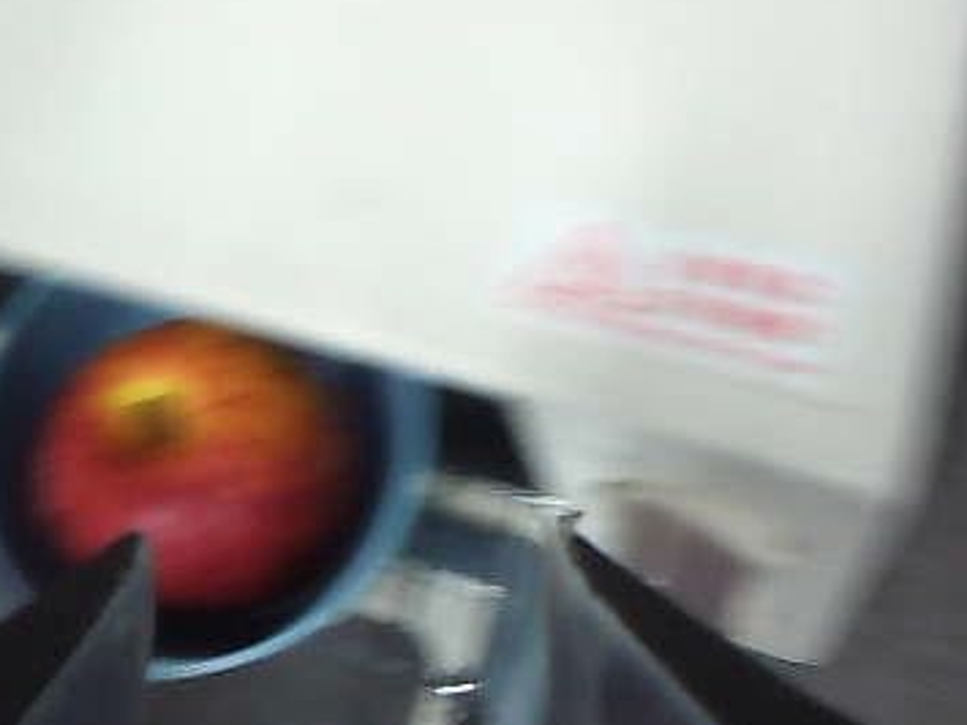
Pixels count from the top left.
Lateral offset, tool tip to the bowl at (x=382, y=494) (m)? Leave out the unit. Count left as positive. It may not be in the frame, in which case answer skip.
Answer: -0.006
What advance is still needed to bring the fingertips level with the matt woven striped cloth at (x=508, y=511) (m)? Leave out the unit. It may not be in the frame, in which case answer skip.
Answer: skip
